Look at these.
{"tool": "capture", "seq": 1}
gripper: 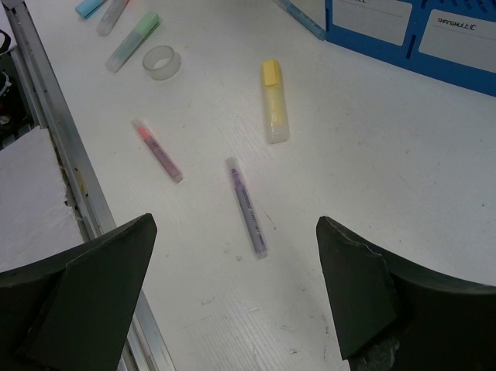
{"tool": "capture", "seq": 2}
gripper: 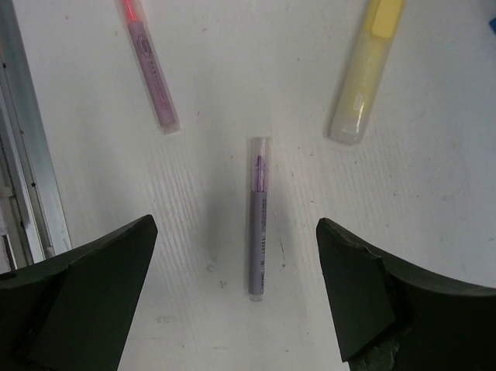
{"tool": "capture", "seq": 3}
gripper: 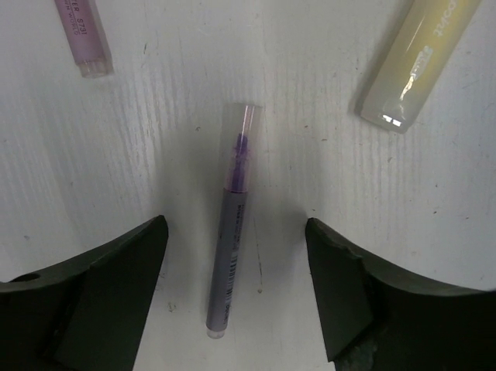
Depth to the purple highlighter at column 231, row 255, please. ~15 cm
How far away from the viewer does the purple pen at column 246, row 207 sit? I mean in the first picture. ~32 cm
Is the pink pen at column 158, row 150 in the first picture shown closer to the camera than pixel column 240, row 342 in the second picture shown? No
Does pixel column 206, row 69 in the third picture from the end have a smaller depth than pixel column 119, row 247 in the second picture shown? No
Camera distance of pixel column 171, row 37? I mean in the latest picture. ~13 cm
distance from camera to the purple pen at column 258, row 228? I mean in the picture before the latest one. ~22 cm
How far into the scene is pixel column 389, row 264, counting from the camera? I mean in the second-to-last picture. ~9 cm
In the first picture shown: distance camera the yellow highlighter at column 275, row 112 ~35 cm
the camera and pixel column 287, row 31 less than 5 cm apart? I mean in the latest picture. No
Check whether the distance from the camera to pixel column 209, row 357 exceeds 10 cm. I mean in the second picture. Yes
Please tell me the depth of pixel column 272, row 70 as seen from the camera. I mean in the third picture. ~13 cm
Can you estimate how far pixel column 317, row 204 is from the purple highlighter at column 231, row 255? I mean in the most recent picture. ~5 cm
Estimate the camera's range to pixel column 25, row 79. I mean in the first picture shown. ~52 cm
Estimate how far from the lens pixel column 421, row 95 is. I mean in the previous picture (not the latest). ~22 cm
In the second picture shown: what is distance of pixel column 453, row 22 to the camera ~22 cm
